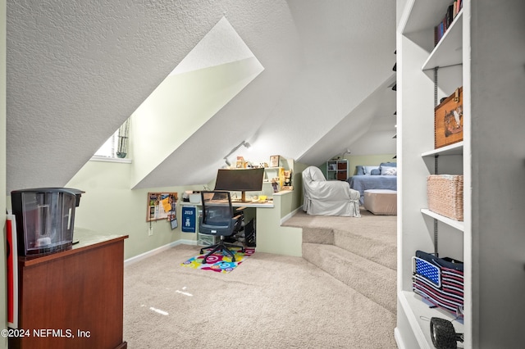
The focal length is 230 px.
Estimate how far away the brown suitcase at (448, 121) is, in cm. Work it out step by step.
Edges: (456, 89), (456, 142)
Real size ≈ 27.7 cm
Size in the image = 142 - 89 = 53 px
Distance from the camera = focal length · real size / size in the image = 230 · 27.7 / 53 = 120.2 cm
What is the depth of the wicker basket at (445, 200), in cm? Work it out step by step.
Edges: (454, 174), (454, 220)
Real size ≈ 22.4 cm
Size in the image = 220 - 174 = 46 px
Distance from the camera = focal length · real size / size in the image = 230 · 22.4 / 46 = 112.0 cm
